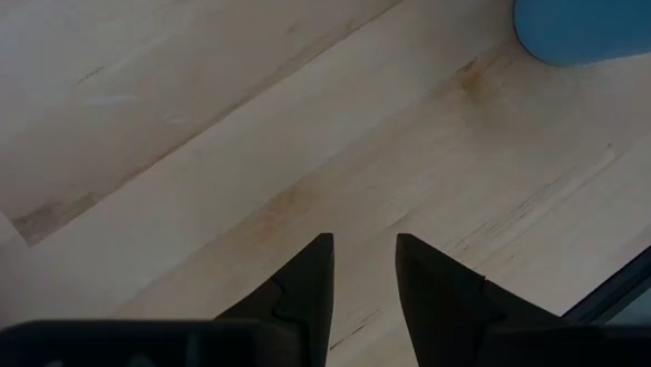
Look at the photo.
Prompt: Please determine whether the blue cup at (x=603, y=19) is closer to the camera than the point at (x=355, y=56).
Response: Yes.

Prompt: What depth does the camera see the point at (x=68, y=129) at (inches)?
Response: About 7 inches.

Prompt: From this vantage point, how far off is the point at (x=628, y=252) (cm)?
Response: About 20 centimetres.

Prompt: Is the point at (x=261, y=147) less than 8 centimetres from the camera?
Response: No.

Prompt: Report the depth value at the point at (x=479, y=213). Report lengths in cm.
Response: About 19 centimetres.

